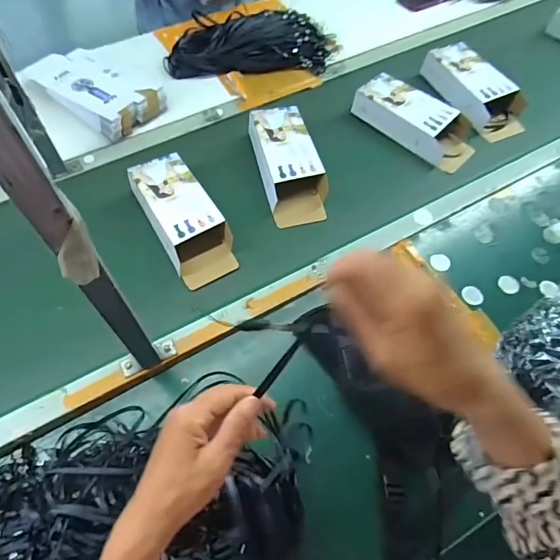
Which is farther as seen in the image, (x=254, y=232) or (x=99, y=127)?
(x=254, y=232)

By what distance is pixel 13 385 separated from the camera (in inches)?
31.89

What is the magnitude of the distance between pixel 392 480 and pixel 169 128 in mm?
775

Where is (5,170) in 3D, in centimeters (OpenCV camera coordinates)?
(-18.4, -7.4, 28.5)

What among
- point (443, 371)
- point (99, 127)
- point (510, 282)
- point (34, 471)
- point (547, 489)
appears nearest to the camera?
point (443, 371)

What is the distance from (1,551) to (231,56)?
1.004 metres

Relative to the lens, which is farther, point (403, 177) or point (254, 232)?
point (254, 232)

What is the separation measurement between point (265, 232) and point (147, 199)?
1.242 ft

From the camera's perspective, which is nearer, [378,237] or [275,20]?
[378,237]

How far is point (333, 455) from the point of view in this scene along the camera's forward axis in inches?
23.51

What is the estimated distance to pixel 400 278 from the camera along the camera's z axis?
25.1 centimetres

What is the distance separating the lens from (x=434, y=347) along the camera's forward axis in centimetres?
24.8

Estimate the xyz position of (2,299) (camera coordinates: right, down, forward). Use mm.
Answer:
(-558, 39, 849)

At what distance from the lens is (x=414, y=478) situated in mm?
552

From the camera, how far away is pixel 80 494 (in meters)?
0.524

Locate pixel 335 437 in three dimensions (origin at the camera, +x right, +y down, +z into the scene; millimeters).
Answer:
(78, 223, 610)

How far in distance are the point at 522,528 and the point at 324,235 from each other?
2.568 ft

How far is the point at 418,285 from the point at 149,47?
1041 millimetres

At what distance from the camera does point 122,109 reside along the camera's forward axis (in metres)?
0.844

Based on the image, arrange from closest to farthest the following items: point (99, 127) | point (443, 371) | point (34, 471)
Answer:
point (443, 371)
point (34, 471)
point (99, 127)

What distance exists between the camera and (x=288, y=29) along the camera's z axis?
101.3 cm

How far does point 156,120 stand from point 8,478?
0.692 meters

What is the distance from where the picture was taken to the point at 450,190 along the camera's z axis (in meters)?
0.850
